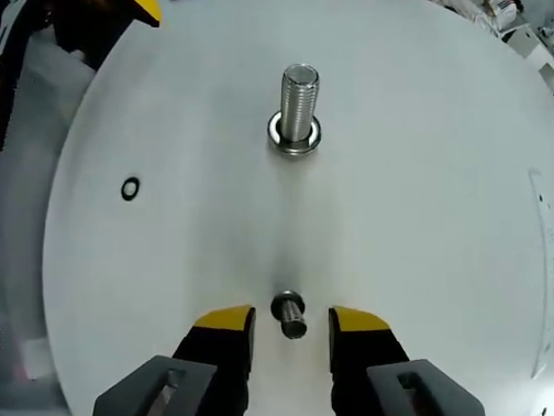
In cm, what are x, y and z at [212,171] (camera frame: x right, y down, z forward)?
(-4.5, -2.6, 15.8)

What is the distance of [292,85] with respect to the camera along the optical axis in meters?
0.101

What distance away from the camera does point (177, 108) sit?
174 mm

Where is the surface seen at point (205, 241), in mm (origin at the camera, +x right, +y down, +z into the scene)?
(-46, 22, 145)

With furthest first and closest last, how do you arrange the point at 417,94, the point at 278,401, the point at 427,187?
the point at 417,94 → the point at 427,187 → the point at 278,401

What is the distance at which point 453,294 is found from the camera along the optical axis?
0.432ft

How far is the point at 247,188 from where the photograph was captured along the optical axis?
0.154 m

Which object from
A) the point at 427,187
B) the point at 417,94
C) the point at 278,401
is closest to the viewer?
the point at 278,401

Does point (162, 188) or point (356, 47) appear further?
point (356, 47)

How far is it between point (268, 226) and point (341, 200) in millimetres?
51

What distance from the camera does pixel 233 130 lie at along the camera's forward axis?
166mm

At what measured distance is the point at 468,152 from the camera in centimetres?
16.5

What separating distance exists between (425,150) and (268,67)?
0.157 metres

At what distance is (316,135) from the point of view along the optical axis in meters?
0.148

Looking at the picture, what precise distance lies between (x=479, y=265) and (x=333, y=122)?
174 mm

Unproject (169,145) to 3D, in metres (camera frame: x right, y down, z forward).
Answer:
(-0.084, -0.048, 0.164)

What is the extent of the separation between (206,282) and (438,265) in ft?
0.535

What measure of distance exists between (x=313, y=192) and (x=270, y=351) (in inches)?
4.23

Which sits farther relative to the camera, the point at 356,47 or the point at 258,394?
the point at 356,47

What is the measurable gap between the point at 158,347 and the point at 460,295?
226 mm

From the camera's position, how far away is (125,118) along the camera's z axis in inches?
6.87

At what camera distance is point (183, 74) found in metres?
0.186

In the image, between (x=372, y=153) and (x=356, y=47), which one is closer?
(x=372, y=153)
